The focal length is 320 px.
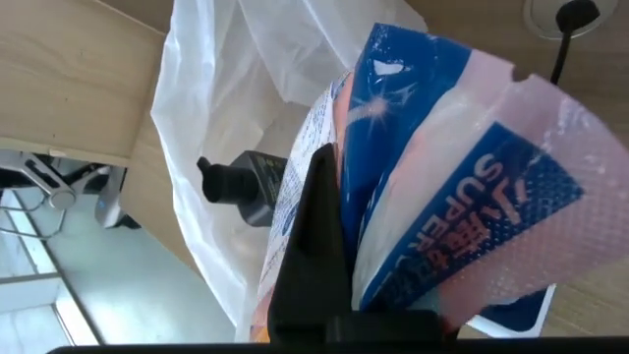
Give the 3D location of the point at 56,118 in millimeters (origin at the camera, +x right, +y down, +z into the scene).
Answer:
(-424, -94, 525)

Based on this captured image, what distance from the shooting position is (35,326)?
2136mm

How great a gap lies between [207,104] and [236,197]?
87 millimetres

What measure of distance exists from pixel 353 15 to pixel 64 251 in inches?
115.77

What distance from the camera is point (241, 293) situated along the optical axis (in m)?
0.300

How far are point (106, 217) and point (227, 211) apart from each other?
1.640m

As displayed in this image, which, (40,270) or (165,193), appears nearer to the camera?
(165,193)

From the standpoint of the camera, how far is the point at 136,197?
0.567m

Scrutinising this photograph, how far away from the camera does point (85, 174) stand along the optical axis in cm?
167.0

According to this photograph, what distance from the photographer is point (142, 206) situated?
0.549 metres

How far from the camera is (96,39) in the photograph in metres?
0.518

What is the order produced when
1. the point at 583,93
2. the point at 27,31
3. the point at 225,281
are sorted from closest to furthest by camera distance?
the point at 583,93 → the point at 225,281 → the point at 27,31

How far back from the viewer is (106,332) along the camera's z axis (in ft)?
6.193

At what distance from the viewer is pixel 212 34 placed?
24.9 centimetres

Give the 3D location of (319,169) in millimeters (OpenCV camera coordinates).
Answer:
(2, -2, 95)

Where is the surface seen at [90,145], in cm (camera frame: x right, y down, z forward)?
(-40.4, -5.5, 57.9)

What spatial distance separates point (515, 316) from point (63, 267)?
297.4 cm

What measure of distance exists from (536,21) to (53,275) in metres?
3.014

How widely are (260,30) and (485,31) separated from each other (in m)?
0.201

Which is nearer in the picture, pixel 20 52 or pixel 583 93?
pixel 583 93

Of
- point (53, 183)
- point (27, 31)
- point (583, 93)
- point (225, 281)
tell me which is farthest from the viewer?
point (53, 183)

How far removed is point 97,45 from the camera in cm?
52.2

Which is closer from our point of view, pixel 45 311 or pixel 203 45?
pixel 203 45
